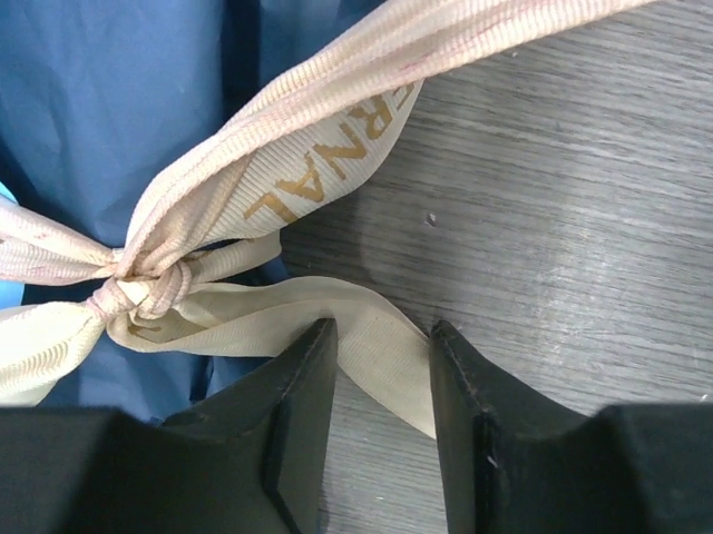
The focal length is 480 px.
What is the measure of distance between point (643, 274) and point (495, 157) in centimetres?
5.6

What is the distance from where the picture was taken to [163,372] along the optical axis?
0.14 m

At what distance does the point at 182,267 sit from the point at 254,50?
5.9 cm

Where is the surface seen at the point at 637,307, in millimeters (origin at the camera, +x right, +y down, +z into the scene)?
(85, 12, 139)

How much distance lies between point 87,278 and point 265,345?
45 mm

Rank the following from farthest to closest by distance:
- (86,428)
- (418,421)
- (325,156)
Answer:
(418,421)
(325,156)
(86,428)

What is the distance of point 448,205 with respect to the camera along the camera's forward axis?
0.14 metres

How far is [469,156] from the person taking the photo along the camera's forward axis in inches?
5.35

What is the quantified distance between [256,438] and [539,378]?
0.361ft

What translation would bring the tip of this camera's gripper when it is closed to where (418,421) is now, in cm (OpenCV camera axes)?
(1.2, 2.9, 0.4)

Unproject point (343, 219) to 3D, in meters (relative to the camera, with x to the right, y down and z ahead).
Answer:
(-0.004, -0.014, 0.145)

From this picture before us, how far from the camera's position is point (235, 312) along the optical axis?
0.13 m

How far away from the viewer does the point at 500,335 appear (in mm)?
147

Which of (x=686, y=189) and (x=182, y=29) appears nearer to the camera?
(x=182, y=29)

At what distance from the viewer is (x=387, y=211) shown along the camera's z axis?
143 millimetres

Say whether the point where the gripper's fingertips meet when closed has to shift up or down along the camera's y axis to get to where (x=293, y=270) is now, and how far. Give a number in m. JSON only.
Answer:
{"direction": "up", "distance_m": 0.019}

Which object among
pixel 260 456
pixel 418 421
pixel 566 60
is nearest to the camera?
pixel 260 456

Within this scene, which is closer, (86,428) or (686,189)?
(86,428)

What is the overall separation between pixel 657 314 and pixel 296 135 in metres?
0.12

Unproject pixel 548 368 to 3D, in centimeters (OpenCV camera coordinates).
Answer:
(6.0, 3.2, 14.7)

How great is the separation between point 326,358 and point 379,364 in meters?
0.03

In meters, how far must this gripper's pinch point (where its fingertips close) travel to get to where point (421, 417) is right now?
0.03

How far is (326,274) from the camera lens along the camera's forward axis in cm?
15.0

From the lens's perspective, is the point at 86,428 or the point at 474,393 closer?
the point at 86,428

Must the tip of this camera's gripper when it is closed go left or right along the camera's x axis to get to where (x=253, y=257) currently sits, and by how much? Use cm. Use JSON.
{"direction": "left", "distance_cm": 3.4}

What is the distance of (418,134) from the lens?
0.448ft

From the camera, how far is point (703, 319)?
0.14 meters
